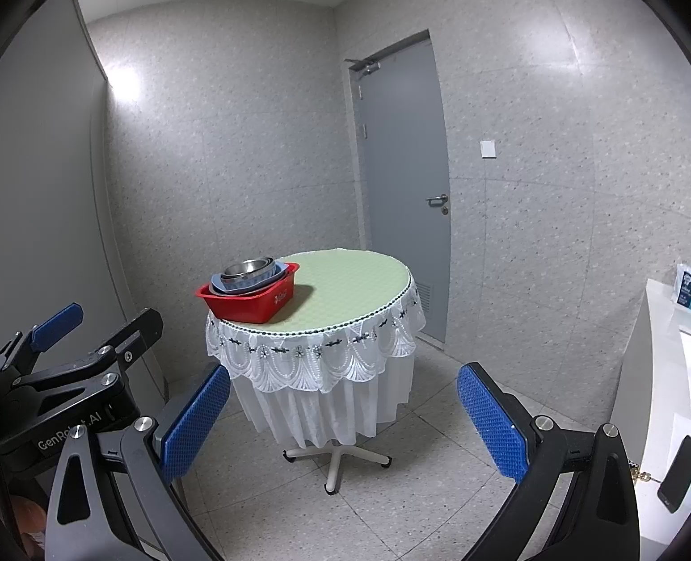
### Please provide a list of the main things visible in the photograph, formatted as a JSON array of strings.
["round table", "tablecloth", "stacked basins and bowls", "door", "door handle", "wall", "tiled floor", "counter", "gripper jaws"]

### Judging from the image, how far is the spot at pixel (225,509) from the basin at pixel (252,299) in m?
Around 1.090 metres.

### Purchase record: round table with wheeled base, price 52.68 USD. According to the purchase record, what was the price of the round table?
The recorded price of the round table was 52.68 USD.

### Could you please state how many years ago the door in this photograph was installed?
The age of the door cannot be determined from the photograph.

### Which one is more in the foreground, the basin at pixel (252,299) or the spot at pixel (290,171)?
The basin at pixel (252,299).

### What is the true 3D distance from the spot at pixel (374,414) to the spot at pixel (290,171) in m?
Around 1.891 metres.

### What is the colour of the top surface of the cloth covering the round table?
Light green

